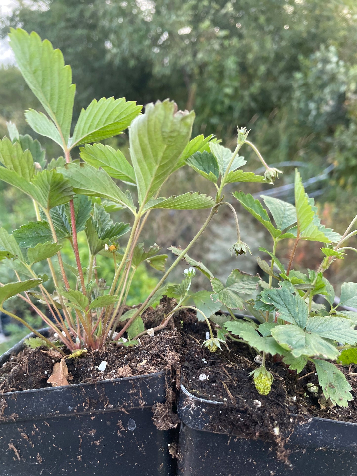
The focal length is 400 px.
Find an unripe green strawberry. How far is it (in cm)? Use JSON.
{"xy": [262, 380], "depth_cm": 18.7}
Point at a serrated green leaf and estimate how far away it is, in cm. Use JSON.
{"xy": [45, 76], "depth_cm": 18.5}
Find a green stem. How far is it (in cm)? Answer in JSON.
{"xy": [170, 270], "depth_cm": 22.5}
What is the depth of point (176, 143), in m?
0.175
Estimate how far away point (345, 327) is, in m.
0.187
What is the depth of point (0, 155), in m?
0.190
